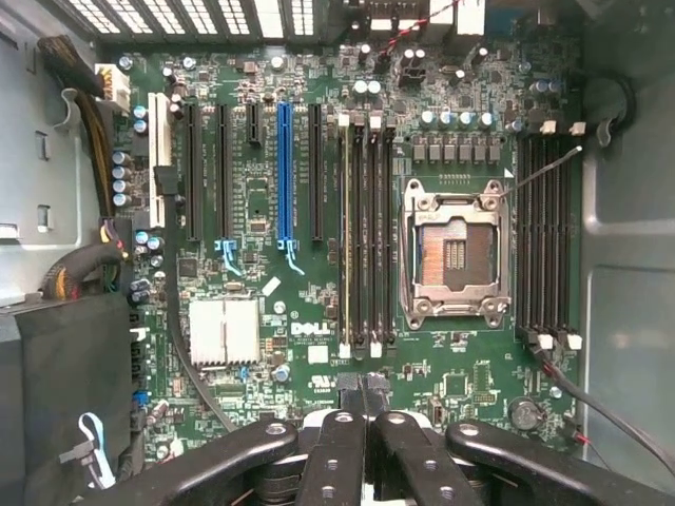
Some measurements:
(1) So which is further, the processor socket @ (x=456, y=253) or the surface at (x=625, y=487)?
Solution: Looks like the processor socket @ (x=456, y=253).
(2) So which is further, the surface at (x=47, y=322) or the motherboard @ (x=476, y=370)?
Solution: Looks like the motherboard @ (x=476, y=370).
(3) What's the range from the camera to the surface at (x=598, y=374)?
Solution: It's about 28.1 cm away.
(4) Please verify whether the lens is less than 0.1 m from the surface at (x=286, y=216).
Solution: no
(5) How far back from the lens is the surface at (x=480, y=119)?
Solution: About 28.3 cm.
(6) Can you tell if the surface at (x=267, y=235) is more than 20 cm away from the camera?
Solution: yes
